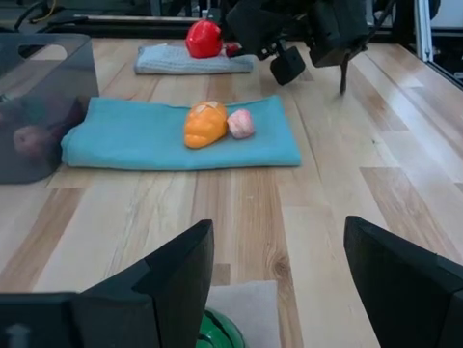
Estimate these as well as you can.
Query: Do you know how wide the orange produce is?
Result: I'd put it at 4.5 centimeters.
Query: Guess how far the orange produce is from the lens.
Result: The depth is 32.4 centimeters.
